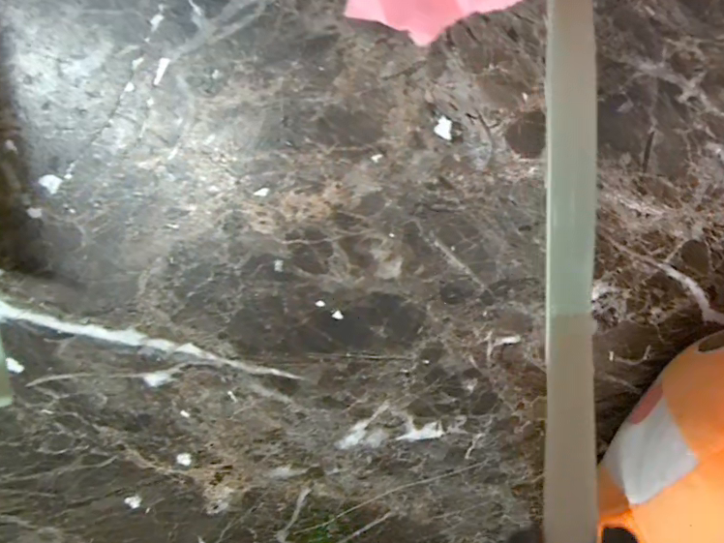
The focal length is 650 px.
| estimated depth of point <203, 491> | 302 mm |
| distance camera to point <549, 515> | 84 mm |
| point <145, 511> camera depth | 305 mm |
